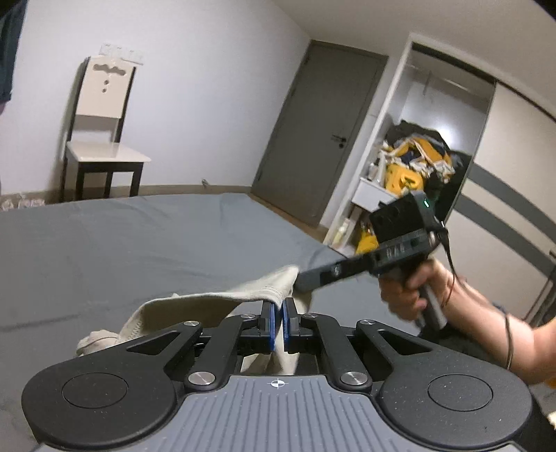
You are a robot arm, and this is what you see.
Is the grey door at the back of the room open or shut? It appears shut.
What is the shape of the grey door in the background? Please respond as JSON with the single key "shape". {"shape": "rectangular"}
Looking at this photo, what's the depth of point (221,123) (m)? Roughly is fine. Roughly 2.1 metres from the viewpoint.
What's the distance from my viewpoint to the grey bed at (139,243) (m)? Roughly is fine. Roughly 0.5 metres.
Give the depth of point (301,99) relative to the camera. In m, please. Roughly is fine. That's 2.5 metres.
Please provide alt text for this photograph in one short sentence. A black gripper and a second hand-held device are positioned over a pale cloth on a blue-grey surface, with a chair in the background.
What's the z-distance of point (190,235) from the camera (m)? Roughly is fine. Its depth is about 0.6 metres.
